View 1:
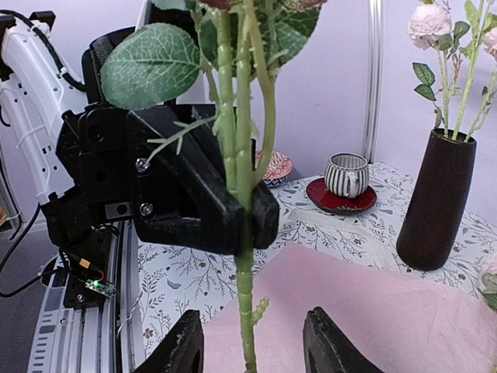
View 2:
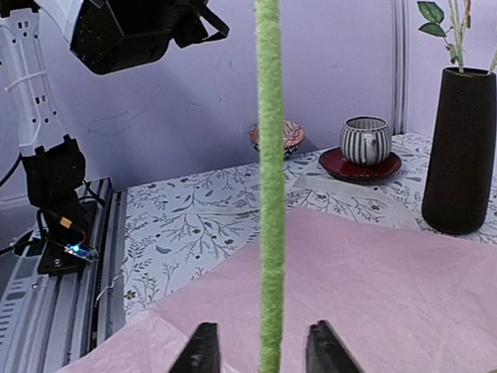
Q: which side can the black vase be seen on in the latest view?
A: right
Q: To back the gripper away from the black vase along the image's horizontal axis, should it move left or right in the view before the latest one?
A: left
